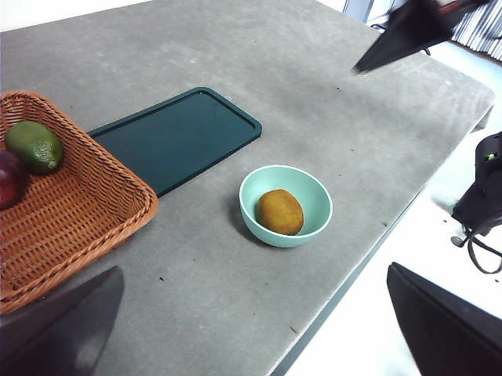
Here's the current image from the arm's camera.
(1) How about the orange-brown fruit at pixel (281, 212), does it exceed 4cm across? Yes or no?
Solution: yes
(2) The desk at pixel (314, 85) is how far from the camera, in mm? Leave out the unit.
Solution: 757
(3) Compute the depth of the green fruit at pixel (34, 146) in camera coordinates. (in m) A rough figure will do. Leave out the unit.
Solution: 0.43
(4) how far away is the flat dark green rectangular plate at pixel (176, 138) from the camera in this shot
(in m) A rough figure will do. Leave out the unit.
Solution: 0.57
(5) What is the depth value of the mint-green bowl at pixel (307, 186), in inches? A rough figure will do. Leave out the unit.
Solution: 19
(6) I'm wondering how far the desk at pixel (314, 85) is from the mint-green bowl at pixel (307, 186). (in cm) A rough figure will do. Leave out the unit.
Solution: 35
